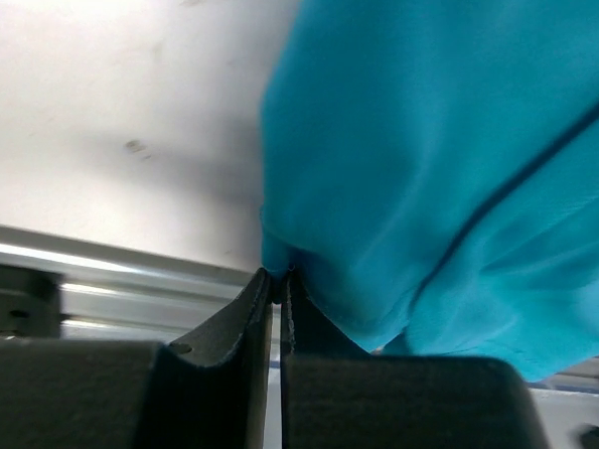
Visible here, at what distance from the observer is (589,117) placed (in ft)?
0.356

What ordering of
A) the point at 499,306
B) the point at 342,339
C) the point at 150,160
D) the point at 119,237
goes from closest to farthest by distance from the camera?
the point at 342,339 → the point at 150,160 → the point at 119,237 → the point at 499,306

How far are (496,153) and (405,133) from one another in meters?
0.032

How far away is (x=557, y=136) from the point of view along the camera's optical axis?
0.369 ft

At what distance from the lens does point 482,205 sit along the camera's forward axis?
5.03 inches

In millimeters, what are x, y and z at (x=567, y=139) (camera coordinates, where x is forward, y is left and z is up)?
(113, -77, 24)

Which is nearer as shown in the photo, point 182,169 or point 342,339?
point 342,339

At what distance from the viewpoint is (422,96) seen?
0.318ft

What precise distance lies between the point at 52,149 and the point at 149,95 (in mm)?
33

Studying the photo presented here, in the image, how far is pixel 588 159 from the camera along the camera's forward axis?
0.115 m

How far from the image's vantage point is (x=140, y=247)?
5.30 inches

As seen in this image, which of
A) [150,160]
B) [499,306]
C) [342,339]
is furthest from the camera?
[499,306]

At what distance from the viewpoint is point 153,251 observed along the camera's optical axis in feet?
0.450

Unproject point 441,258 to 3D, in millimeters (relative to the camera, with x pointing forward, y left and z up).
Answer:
(144, -52, -12)

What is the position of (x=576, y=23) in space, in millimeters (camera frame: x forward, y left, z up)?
(90, -63, 46)

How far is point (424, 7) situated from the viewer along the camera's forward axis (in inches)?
3.25

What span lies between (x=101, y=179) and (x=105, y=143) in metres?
0.013

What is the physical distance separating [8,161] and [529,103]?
140mm

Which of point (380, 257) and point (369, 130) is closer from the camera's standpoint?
point (369, 130)

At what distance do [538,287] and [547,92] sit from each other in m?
0.085

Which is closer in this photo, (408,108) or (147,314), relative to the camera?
(408,108)

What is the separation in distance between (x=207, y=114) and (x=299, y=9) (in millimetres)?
33

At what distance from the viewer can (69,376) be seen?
3.2 cm
